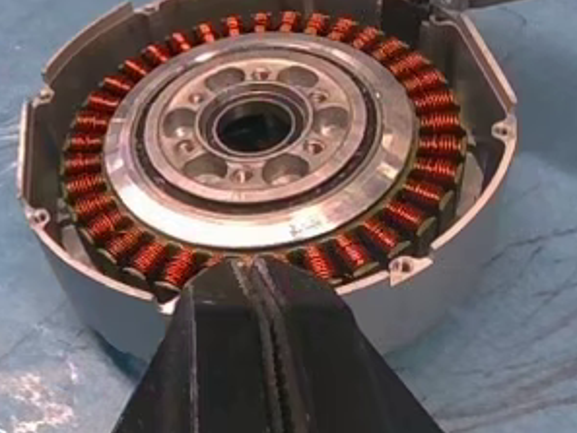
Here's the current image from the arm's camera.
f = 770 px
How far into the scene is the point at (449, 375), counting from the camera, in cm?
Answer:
Approximately 15.0 cm.
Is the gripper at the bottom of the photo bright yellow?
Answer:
No, it's black.
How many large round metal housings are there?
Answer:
There is one large round metal housing.
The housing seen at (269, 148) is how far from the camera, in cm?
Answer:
Approximately 16.1 cm.
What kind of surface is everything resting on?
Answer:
It is resting on a blue surface with some dark streaks and marks.
